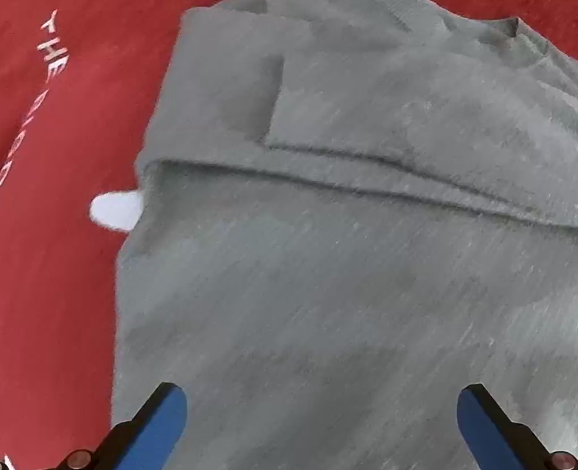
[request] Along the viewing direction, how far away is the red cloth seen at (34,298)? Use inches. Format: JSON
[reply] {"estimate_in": 7.6}
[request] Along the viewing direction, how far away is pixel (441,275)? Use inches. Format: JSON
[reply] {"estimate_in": 6.3}
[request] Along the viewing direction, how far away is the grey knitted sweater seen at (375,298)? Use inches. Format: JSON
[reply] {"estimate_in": 6.3}
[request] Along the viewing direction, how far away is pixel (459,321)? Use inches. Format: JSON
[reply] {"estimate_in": 6.0}
